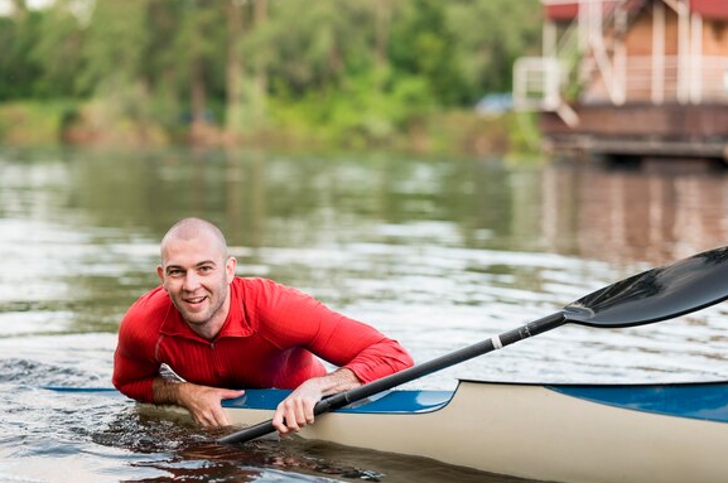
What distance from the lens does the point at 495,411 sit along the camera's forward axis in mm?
5920

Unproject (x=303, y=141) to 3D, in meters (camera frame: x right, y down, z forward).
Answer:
(-2.90, -4.77, 63.50)

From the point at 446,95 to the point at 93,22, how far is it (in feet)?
57.0

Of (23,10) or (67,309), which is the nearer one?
(67,309)

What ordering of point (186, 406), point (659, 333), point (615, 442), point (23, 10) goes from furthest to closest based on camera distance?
point (23, 10) > point (659, 333) > point (186, 406) > point (615, 442)

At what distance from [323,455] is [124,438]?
1.20m

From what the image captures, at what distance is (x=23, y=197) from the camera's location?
25.0 m

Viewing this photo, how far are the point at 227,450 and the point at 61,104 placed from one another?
62629 millimetres

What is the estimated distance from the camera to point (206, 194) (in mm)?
26417

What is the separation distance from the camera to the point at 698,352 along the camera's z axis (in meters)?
9.41

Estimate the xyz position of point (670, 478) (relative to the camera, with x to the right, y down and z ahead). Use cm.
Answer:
(129, 100, 560)

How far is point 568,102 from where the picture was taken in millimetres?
38379

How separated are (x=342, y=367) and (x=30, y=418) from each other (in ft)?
6.85

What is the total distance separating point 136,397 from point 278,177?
90.2 ft

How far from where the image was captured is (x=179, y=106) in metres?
66.0

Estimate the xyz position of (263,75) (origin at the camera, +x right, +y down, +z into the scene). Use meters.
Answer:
(-4.77, -7.87, 62.69)

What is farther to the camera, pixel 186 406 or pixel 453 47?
pixel 453 47

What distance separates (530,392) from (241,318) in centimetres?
144

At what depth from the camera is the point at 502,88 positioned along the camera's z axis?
61335 millimetres

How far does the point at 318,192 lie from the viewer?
2817 cm

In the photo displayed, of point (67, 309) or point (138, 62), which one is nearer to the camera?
point (67, 309)

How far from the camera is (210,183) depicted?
30619mm

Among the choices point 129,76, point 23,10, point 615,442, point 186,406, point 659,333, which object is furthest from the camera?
point 23,10
